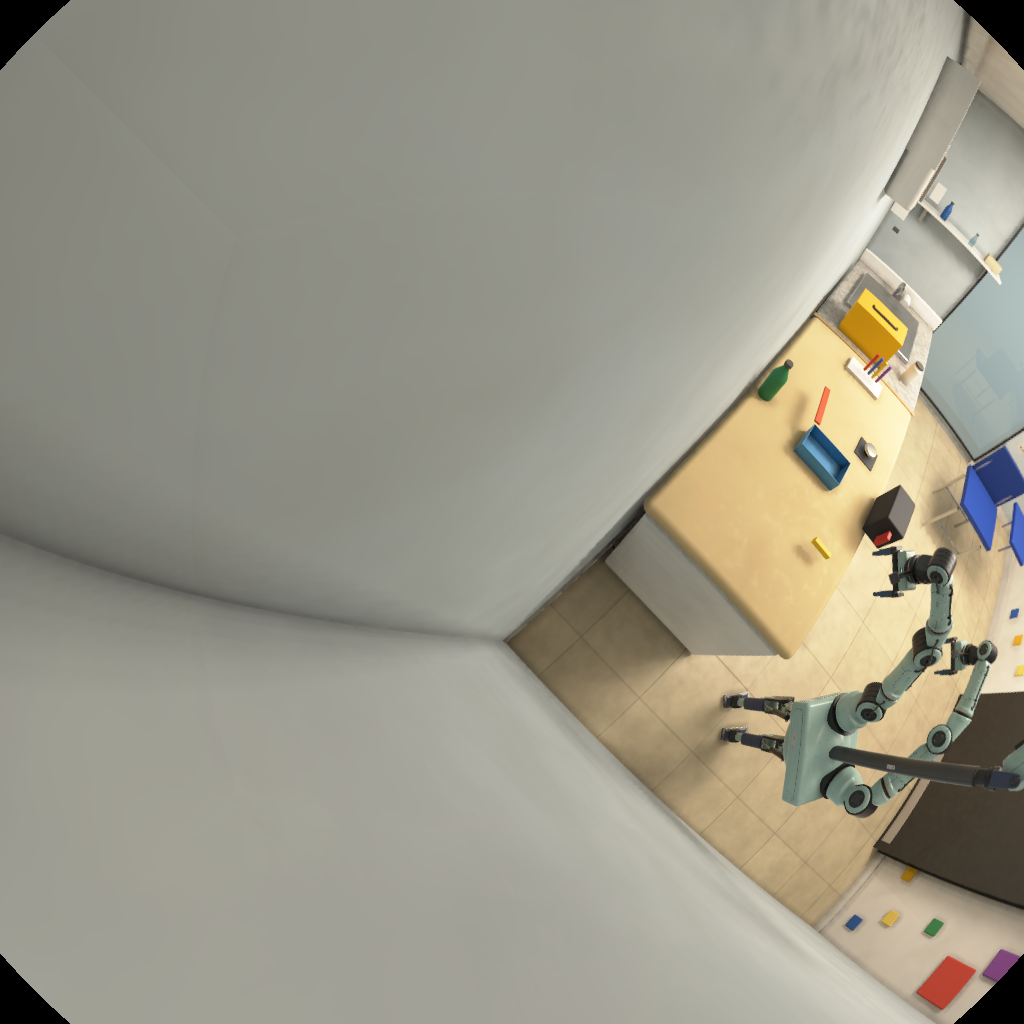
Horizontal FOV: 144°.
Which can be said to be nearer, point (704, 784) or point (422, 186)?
point (422, 186)

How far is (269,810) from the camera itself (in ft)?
0.263

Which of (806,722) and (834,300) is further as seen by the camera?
(834,300)

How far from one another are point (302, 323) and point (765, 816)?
276.6 centimetres

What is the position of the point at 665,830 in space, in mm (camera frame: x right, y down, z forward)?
(390, 808, 761)

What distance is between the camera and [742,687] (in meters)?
1.825

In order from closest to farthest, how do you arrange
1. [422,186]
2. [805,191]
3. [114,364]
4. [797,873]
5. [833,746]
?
[114,364], [422,186], [805,191], [833,746], [797,873]

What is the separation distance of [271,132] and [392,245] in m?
0.047

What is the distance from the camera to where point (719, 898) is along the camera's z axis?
428 millimetres

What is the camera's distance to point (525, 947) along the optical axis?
0.321ft

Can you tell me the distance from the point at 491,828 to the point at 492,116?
0.308 meters

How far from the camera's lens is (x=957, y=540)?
6.382 feet

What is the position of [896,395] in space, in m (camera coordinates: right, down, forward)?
(1.983, -0.601, 1.373)

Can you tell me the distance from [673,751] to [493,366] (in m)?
2.216

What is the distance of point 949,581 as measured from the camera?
1.669 ft

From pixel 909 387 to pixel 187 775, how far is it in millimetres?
2727

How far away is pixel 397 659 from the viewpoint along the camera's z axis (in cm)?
31.3

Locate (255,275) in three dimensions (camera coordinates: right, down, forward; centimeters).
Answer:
(-5.8, -5.3, 6.8)

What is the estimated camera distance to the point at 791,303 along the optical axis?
72.7cm

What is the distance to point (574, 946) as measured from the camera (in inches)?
4.54

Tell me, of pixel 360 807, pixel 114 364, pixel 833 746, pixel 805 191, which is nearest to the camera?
pixel 114 364

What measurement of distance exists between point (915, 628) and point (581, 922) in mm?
3331

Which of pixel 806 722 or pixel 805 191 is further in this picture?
pixel 806 722
